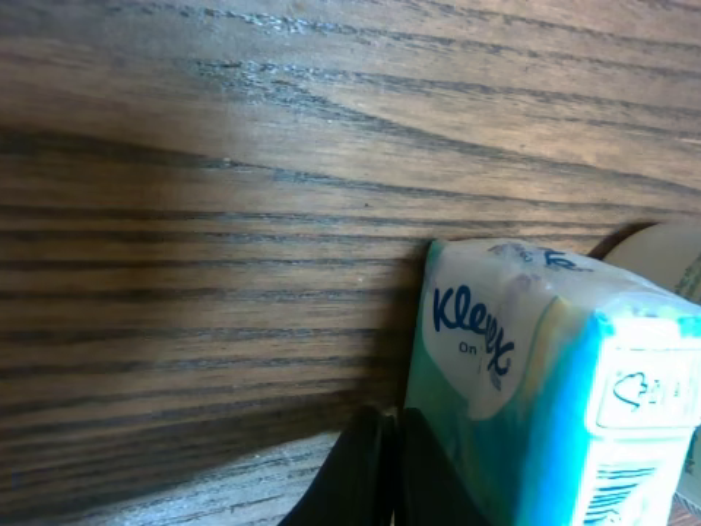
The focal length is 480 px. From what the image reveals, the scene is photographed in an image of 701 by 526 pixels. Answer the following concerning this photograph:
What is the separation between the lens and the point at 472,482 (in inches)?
2.91

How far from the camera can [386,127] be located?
0.090 m

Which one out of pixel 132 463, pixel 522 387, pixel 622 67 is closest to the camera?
pixel 522 387

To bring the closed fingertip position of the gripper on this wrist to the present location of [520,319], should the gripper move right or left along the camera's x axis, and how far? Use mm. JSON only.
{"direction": "right", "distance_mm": 18}

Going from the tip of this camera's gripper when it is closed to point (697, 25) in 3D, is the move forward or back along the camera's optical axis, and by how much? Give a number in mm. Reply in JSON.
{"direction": "forward", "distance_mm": 19}

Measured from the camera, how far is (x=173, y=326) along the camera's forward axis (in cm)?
8.5

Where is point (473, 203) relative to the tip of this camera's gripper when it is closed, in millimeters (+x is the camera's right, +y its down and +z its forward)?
(20, -47, 7)

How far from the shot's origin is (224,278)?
0.282 feet

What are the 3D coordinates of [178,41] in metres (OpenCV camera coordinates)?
(-0.026, -0.034, 0.075)

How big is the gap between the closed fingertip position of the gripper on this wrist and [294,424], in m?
0.018

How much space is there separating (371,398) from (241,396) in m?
0.028

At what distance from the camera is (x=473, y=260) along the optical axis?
8.2cm

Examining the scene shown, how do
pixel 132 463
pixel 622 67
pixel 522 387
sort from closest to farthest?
pixel 522 387 < pixel 132 463 < pixel 622 67

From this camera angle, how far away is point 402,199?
9.5cm

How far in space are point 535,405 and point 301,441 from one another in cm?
5.5

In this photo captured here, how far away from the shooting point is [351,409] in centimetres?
10.2

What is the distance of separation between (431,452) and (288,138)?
0.057 metres

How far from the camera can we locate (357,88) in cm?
8.7

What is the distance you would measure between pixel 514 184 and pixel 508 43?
0.097 feet

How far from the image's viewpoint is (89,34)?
2.80 inches

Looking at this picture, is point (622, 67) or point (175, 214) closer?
point (175, 214)

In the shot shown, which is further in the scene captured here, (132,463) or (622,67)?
(622,67)

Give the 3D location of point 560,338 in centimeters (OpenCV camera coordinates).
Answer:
(2.7, 1.0, 5.8)

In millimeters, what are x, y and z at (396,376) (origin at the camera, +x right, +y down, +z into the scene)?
(10, 25, 104)

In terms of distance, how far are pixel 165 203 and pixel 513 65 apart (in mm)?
74

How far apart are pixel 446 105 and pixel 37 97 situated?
6.8 centimetres

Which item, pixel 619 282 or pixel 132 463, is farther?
pixel 132 463
